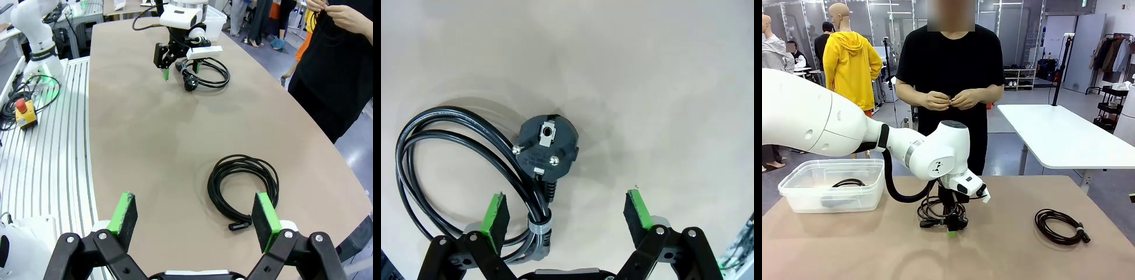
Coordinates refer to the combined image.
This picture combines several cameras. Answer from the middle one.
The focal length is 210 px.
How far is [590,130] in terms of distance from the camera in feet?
0.481

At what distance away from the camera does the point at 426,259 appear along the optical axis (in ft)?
0.239

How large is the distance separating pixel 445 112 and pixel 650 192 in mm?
173

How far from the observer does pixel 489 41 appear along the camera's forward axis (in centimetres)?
12.0

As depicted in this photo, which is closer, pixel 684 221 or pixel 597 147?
pixel 597 147

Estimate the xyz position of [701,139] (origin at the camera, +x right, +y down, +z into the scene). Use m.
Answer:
(0.110, -0.003, 0.149)

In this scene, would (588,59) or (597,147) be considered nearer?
(588,59)

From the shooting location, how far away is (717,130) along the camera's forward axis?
0.477 feet

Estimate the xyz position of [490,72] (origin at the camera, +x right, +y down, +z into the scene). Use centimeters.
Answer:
(-5.1, -4.7, 12.9)

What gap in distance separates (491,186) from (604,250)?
0.138m

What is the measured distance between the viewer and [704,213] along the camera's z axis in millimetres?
187

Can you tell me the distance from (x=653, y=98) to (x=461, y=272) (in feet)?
0.534

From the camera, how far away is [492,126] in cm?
12.9

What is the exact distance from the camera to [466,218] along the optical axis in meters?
0.188

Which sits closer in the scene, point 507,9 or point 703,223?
point 507,9

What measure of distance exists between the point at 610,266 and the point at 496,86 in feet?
0.759

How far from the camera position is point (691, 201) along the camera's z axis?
178mm
